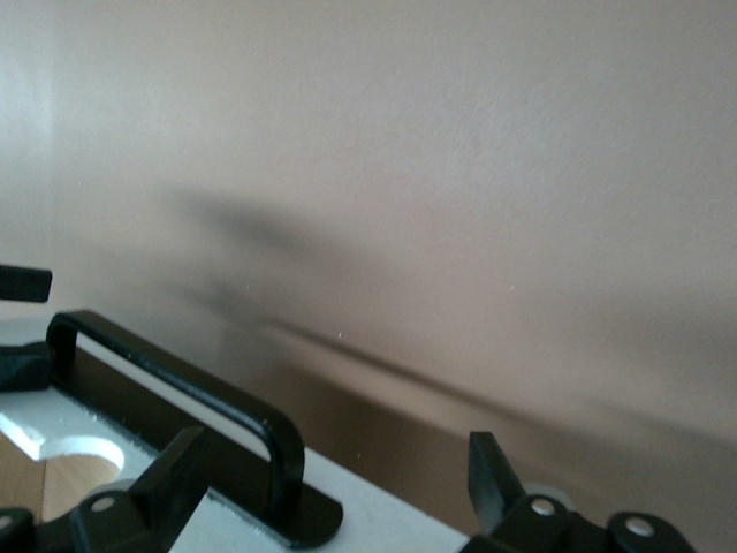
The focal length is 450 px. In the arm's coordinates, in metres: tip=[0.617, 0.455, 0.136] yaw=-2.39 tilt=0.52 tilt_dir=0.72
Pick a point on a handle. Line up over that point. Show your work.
Handle: at (173, 375)
Going straight down, the gripper lands at: (460, 352)
Error right in the picture ≈ -0.073 m
Error up in the picture ≈ 0.018 m, ignoring height (the point only appears below the landing spot because of the viewpoint)
Picture right, in the arm's axes = (cos(yaw), sin(yaw)) = (cos(-2.39), sin(-2.39)) = (-0.731, -0.683)
Picture up, in the arm's axes = (-sin(yaw), cos(yaw)) = (0.683, -0.731)
Move = error right × picture right + error up × picture up = -0.073 × (-0.731, -0.683) + 0.018 × (0.683, -0.731) = (0.066, 0.037) m
New position = tip + move = (0.617, 0.455) + (0.066, 0.037) = (0.683, 0.492) m
Distance to move = √(0.066² + 0.037²) = 0.076 m
Lined up to begin with (within 0.02 m)? 0.076 ≥ 0.02, so no
